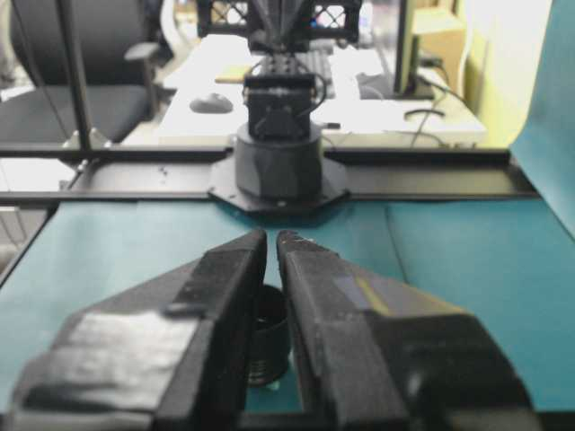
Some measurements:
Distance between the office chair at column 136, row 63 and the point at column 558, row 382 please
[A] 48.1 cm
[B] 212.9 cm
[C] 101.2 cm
B
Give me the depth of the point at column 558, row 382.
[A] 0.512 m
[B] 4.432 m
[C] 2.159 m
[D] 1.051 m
A
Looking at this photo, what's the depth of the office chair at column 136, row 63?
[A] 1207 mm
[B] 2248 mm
B
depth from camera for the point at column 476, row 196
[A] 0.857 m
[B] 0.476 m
A
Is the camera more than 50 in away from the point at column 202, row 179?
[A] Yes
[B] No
B
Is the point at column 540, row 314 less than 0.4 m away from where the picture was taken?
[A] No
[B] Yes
A
